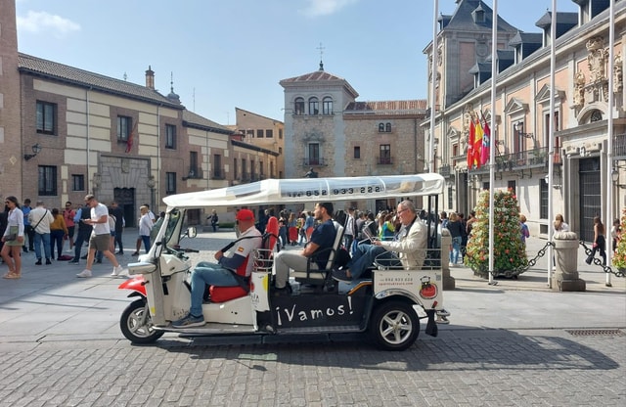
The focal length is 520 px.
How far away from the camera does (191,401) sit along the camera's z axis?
4.94 meters

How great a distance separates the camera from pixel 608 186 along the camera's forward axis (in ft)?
36.9

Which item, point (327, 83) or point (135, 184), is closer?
point (135, 184)

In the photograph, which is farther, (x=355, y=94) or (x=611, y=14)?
(x=355, y=94)

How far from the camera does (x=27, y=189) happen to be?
2497 centimetres

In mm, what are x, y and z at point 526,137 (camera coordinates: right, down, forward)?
(12229, -3778, 29578)

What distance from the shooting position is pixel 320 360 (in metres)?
6.22

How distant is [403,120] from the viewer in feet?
180

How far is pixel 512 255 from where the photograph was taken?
1226cm

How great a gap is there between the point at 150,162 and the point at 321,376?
31.0 m

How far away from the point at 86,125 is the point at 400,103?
3712 cm

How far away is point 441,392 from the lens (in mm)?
5145

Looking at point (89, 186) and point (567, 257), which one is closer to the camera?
point (567, 257)

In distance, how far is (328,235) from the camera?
21.3 ft

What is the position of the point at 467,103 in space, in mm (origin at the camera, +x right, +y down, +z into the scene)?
(11213, -7297, 37625)

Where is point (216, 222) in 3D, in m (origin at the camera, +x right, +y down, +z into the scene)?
(-6.09, 1.20, 32.66)

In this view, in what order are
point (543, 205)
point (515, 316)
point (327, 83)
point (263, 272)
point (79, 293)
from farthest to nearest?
point (327, 83)
point (543, 205)
point (79, 293)
point (515, 316)
point (263, 272)

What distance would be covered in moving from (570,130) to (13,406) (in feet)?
77.9

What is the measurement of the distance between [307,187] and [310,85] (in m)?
50.2

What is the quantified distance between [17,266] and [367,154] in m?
45.6

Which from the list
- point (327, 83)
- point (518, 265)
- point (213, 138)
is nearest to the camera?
point (518, 265)

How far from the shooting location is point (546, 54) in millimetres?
26406

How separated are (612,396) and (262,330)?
151 inches
